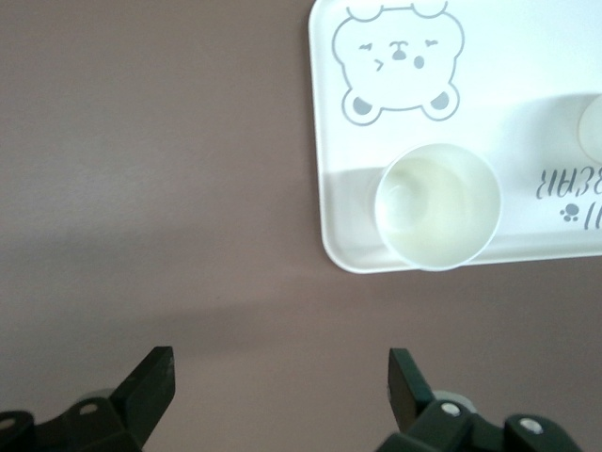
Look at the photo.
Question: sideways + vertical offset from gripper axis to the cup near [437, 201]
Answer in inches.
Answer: 4.7 in to the right / 2.9 in up

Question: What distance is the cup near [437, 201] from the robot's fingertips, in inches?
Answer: approx. 7.7 in

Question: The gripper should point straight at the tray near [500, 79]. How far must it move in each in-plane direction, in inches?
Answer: 6.5 in to the right / 6.7 in up

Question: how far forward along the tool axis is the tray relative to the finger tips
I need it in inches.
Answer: approx. 5.4 in

